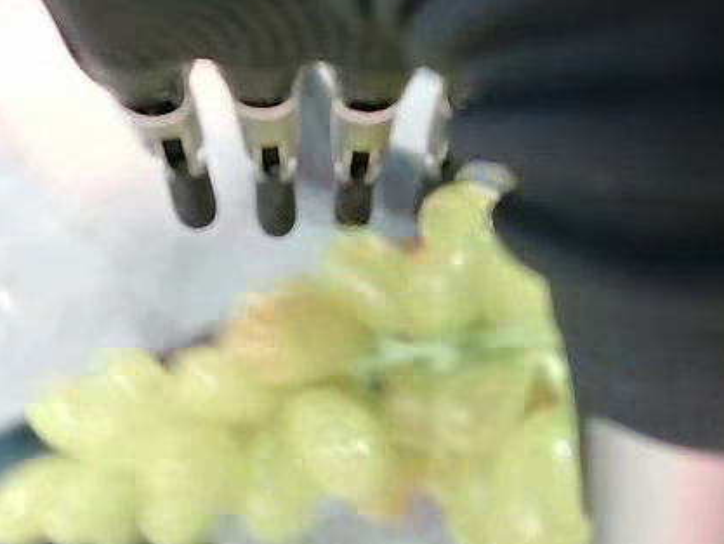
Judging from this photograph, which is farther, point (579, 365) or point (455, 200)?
point (455, 200)

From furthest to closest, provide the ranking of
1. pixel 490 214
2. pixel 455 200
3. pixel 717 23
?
pixel 455 200 → pixel 490 214 → pixel 717 23

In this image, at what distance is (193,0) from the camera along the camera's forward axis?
0.073 metres

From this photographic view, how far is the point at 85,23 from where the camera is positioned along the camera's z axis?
3.10 inches

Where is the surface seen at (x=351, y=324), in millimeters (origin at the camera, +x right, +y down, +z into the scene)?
(-3, 14, 146)

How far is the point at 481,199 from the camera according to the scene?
0.456ft

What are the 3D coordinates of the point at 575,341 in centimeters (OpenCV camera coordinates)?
(2.4, 0.8, 6.4)

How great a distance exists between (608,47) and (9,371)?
0.824 metres

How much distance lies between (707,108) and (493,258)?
8.8 centimetres

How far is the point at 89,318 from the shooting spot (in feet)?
2.315

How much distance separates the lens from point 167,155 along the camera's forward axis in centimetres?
13.5

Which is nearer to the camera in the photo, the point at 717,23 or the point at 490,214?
the point at 717,23

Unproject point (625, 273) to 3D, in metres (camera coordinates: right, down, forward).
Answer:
(0.025, 0.000, 0.055)

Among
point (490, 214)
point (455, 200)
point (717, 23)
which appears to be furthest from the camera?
point (455, 200)

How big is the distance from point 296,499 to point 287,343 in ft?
0.145

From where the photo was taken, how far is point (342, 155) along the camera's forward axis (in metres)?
0.137

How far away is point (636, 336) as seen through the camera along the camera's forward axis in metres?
0.057

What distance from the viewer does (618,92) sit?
5.1 centimetres

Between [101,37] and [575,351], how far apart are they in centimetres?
7.8

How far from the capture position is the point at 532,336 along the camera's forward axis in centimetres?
13.3

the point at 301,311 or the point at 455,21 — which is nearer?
the point at 455,21

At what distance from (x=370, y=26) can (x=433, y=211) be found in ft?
0.252

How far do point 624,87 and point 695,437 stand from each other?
3.7 centimetres
